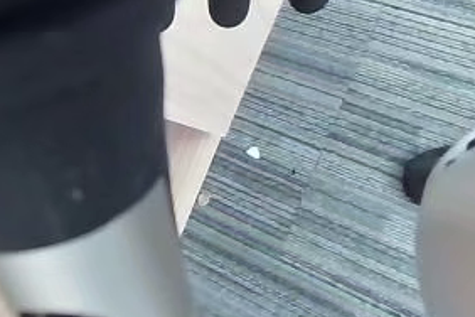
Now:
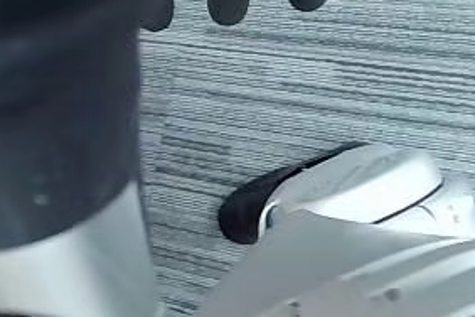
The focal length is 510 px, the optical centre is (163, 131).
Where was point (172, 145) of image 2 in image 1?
[357, 112]
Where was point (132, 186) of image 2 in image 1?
on the gripper
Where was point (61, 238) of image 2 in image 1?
on the gripper
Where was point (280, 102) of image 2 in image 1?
out of view
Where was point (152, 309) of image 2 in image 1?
on the gripper
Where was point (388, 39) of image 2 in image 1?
out of view
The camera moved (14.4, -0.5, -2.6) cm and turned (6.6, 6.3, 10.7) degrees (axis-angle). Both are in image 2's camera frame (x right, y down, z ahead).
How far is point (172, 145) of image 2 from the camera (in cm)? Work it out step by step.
In image 1: (357, 112)
Lens distortion: small
With the camera's turn undone = (357, 112) rotated by (-6.6, -6.3, -10.7) degrees = (294, 141)
Disparity in x = 294 - 172 = 122 px
Pixels from centre = 294 - 163 = 131 px
Depth = (focal length * move right - pixels from centre * move ahead) / disparity = (510 * 14.4 - 131 * (-2.6)) / 122 = (7344 - (-340.6)) / 122 = 7684.6 / 122 = 63.0 cm
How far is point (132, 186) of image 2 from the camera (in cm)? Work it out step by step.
In image 1: it moves with the camera, so can't triangulate
Estimated depth ~ 6.5 cm
